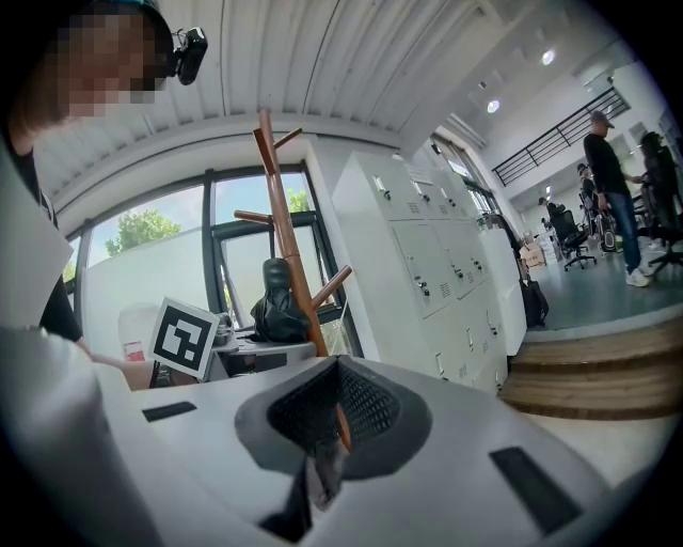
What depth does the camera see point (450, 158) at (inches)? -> roughly 123.4 inches
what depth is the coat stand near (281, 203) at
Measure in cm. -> roughly 28.0 centimeters
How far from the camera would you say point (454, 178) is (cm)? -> roughly 109.7 centimeters
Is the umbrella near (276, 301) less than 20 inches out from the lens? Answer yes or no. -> yes
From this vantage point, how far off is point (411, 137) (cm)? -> roughly 154.5 centimeters
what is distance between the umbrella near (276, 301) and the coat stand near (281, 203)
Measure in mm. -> roughly 188 millimeters
